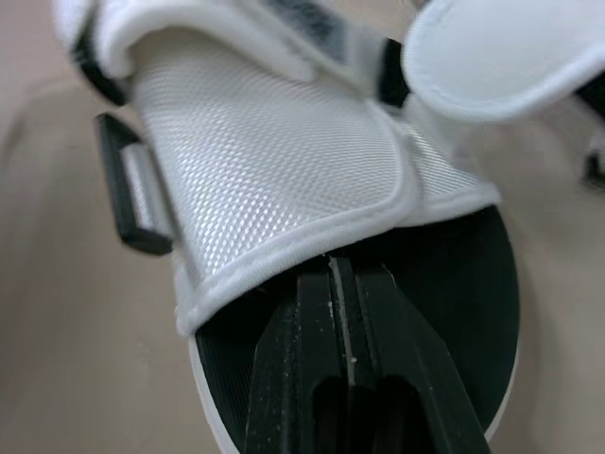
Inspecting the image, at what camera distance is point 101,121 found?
3.52 inches

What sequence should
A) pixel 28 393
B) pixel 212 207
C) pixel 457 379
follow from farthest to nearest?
pixel 28 393, pixel 212 207, pixel 457 379

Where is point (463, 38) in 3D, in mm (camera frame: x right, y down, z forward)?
(45, -53, 102)

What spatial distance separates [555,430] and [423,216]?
0.065 metres

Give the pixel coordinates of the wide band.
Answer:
[275,151]

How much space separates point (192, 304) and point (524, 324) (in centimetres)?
9.9

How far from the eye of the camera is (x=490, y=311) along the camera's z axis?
107mm

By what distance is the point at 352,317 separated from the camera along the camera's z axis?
0.218 feet

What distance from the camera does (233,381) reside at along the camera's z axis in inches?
3.51

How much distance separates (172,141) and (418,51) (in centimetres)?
7.6

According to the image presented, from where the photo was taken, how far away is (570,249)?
128 millimetres

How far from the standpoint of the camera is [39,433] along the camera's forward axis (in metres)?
0.099

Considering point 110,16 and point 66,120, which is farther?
point 66,120

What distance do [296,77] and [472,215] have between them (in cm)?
7.1

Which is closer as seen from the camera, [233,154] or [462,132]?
[233,154]

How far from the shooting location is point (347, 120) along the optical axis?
10.5 centimetres

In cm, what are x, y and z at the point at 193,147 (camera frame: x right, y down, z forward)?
(-2.7, -2.0, 9.0)

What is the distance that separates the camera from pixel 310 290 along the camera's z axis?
73mm
